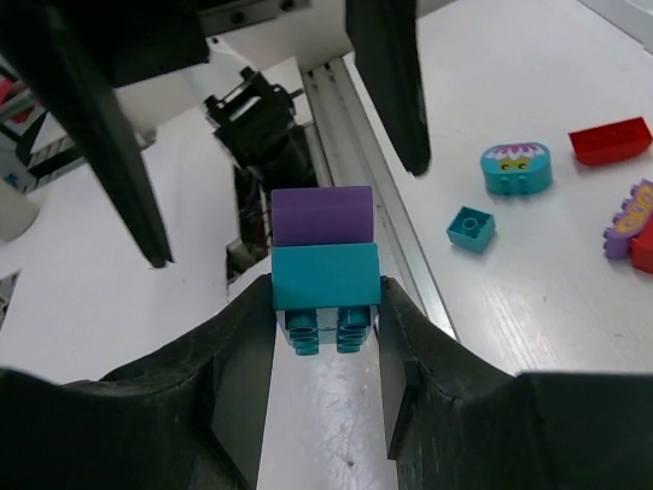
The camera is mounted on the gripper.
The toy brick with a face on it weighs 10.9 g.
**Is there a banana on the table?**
No, there isn't.

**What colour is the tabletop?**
The tabletop is white.

**Estimate the camera's range to the red brick at (611, 140). I need it in mm. Return JSON.**
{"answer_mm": 412}

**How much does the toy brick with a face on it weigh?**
10.9 g

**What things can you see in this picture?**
I can see black gripper fingers, several toy building bricks, a pale table with a metal rail, and some dark machinery in the background.

